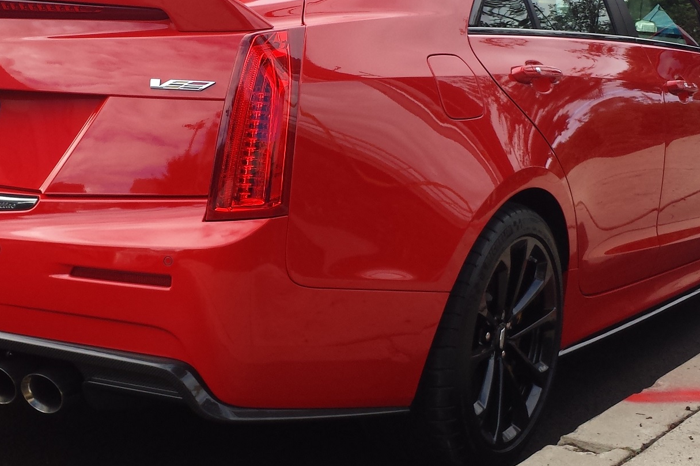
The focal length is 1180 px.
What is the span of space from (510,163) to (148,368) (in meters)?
1.16

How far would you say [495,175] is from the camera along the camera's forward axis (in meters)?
3.09

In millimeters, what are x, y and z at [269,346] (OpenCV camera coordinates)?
(-177, 249, 2614)

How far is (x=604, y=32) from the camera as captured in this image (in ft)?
12.9

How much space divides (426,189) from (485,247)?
0.31 m

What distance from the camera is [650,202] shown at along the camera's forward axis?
162 inches

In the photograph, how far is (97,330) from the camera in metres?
2.57

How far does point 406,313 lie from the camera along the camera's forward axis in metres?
2.89

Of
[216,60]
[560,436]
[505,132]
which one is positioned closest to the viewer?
[216,60]

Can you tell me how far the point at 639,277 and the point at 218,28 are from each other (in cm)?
216

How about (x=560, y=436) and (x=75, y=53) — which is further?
(x=560, y=436)

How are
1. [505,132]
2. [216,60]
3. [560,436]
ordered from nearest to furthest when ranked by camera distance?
1. [216,60]
2. [505,132]
3. [560,436]

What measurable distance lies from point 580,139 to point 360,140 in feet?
3.51

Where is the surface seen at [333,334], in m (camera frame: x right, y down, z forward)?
(-0.04, 0.23, 2.74)

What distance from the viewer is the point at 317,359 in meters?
2.74

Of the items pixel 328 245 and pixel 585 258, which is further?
pixel 585 258

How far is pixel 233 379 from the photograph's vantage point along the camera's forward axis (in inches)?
102

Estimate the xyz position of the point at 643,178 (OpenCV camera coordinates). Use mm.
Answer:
(977, -185, 4017)

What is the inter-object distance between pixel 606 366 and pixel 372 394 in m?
1.91

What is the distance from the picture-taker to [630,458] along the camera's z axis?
324 cm

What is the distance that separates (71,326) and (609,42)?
6.95ft

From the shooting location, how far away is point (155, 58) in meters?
2.56

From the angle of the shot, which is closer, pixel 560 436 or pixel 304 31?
pixel 304 31
